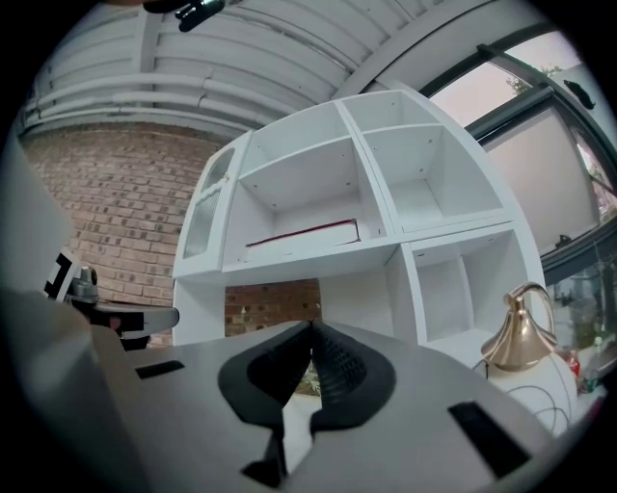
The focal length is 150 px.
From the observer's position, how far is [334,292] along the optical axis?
99.5cm

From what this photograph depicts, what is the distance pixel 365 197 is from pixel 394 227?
0.667 ft

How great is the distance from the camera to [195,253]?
42.7cm

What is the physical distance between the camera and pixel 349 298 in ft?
2.951

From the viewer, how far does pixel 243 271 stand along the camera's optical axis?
35.6cm

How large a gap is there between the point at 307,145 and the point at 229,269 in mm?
693

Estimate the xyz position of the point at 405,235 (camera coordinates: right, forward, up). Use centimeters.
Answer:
(16.9, 23.5, 2.2)

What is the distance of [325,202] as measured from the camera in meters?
0.611

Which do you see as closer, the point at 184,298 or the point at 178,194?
the point at 184,298

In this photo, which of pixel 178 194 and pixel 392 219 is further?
pixel 178 194

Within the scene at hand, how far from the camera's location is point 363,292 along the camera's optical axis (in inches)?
33.34

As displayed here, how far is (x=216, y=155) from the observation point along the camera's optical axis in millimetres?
634

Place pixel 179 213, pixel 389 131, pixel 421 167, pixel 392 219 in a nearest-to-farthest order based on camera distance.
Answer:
pixel 392 219 → pixel 389 131 → pixel 421 167 → pixel 179 213

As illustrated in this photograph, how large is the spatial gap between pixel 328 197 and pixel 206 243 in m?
0.498

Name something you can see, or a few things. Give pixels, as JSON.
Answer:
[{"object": "book", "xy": [301, 235]}, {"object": "pot", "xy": [521, 331]}]

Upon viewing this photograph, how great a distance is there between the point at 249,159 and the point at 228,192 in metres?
0.223

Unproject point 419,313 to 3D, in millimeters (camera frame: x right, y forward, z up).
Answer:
(169, 185, -102)

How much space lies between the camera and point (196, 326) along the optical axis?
46.0 centimetres
